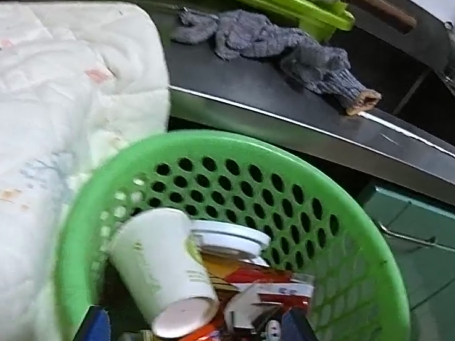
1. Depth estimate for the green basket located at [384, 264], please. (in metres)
Approximately 0.302 metres.
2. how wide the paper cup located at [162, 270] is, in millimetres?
Approximately 59 millimetres.
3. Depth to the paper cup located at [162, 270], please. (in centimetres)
Approximately 27.0 centimetres.
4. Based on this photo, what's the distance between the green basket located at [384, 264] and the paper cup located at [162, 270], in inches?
Approximately 7.5 inches.
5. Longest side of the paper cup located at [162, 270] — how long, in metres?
Approximately 0.101 metres.
